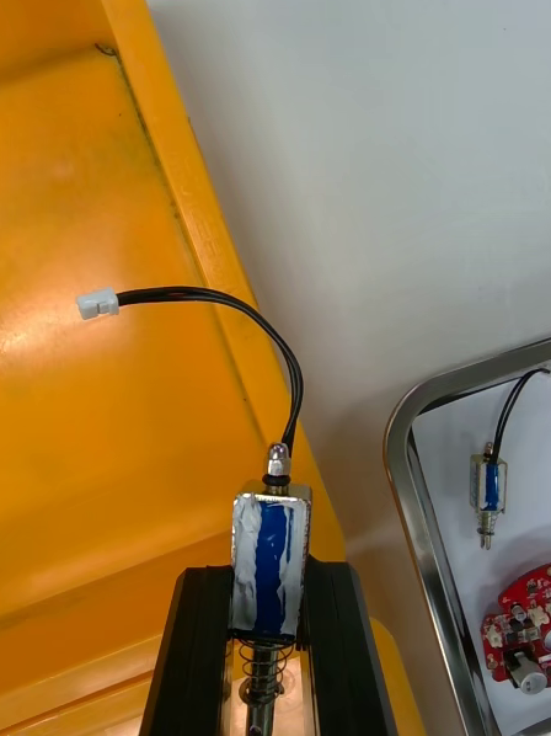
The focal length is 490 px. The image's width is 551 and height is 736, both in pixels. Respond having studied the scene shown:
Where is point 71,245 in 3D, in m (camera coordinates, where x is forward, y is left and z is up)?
(0.252, 0.108, 0.065)

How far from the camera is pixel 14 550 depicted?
0.267m

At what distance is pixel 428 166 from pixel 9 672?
328 mm

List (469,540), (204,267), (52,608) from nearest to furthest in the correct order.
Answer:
(204,267) → (52,608) → (469,540)

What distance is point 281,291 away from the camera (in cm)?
26.4

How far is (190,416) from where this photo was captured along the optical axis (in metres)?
0.267

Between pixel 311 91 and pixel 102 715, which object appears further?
pixel 311 91

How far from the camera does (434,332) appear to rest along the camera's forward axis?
273mm

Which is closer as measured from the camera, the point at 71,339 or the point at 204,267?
the point at 204,267

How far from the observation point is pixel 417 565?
25.4cm

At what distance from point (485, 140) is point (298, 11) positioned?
124 millimetres

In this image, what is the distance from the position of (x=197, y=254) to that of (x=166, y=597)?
0.539 feet

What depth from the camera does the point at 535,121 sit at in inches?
10.48

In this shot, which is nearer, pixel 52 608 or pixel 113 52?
pixel 113 52

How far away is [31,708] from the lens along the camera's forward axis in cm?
21.0

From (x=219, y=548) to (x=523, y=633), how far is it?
18.3 cm

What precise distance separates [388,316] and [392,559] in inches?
5.51

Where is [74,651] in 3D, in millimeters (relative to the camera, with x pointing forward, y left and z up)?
(220, 91, -129)

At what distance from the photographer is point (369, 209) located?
0.264 meters

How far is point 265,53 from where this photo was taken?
0.823 feet

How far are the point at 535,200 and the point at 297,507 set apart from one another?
25.6 cm

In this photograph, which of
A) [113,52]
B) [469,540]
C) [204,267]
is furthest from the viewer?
[469,540]

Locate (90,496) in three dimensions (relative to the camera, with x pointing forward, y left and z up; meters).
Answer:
(0.267, 0.102, -0.071)
